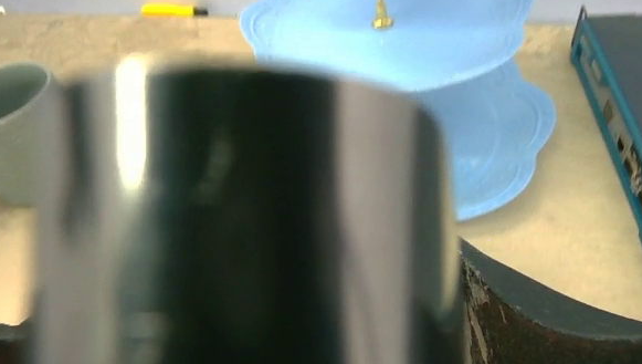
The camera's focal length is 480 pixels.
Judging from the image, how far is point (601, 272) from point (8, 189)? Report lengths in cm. The distance is about 45.4 cm.
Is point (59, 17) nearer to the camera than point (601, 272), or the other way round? That's point (601, 272).
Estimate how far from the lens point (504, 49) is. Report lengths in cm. 28.9 cm from the camera.
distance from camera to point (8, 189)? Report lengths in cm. I'd say 39.9 cm.
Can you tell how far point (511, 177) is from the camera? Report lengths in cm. Maybe 34.9 cm.
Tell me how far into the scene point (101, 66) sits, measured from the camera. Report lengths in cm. I'd say 55.3 cm.
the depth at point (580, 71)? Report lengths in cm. 43.0 cm or so.
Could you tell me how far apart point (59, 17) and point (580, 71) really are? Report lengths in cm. Somewhere around 64.5 cm.
